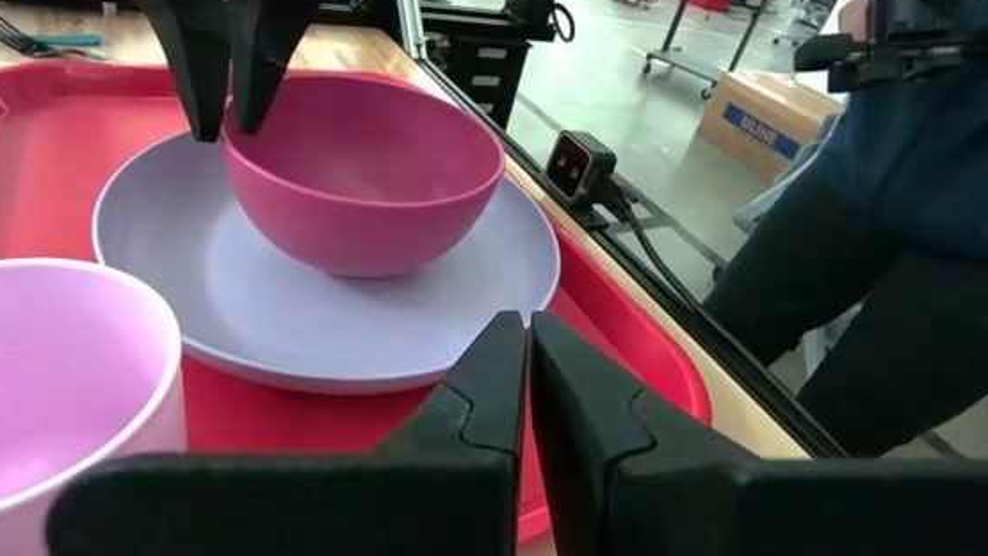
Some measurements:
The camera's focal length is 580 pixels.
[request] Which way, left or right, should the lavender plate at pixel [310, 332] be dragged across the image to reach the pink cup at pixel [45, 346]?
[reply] Left
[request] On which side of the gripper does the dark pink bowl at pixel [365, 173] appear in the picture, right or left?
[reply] Left
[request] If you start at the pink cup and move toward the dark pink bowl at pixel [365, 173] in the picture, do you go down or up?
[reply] Up
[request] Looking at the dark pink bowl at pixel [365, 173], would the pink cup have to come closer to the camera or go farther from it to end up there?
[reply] Farther
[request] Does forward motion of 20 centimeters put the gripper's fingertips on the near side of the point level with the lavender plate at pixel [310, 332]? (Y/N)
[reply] N
